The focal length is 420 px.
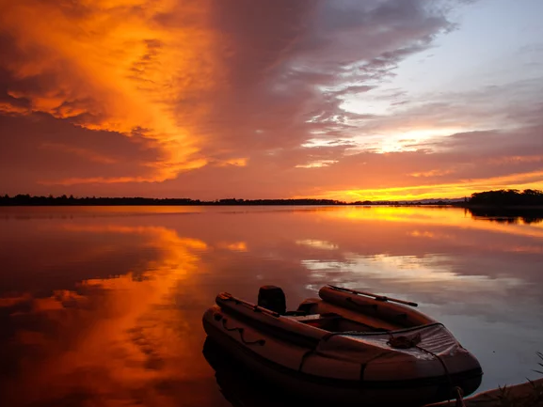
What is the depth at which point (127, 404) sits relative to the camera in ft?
18.8

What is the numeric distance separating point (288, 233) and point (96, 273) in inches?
730

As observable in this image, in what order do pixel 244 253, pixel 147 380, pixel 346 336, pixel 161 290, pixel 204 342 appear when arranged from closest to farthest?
pixel 346 336 < pixel 147 380 < pixel 204 342 < pixel 161 290 < pixel 244 253

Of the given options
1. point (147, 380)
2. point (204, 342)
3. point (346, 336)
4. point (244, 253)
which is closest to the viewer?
point (346, 336)

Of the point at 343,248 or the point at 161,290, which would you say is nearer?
the point at 161,290

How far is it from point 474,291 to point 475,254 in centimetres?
898

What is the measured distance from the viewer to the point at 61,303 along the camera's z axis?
1124 centimetres

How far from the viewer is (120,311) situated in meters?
10.3

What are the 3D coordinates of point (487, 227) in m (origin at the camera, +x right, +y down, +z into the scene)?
(19.31, 2.21, 37.36)

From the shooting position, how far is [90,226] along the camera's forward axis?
4163 cm

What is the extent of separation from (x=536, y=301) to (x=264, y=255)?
1187cm

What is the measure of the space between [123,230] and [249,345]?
3220 centimetres

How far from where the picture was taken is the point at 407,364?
15.6 ft

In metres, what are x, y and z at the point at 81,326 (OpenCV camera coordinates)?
(-4.09, 2.66, 9.18)

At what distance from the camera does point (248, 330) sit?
22.2 ft

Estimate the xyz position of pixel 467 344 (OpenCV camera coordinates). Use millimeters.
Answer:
(3531, 2548, 7501)

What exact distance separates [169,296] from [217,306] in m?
3.78

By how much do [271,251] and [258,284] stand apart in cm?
801

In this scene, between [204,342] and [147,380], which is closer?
[147,380]

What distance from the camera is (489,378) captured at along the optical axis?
19.9 ft

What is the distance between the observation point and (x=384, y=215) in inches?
2852

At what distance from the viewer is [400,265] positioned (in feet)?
54.3
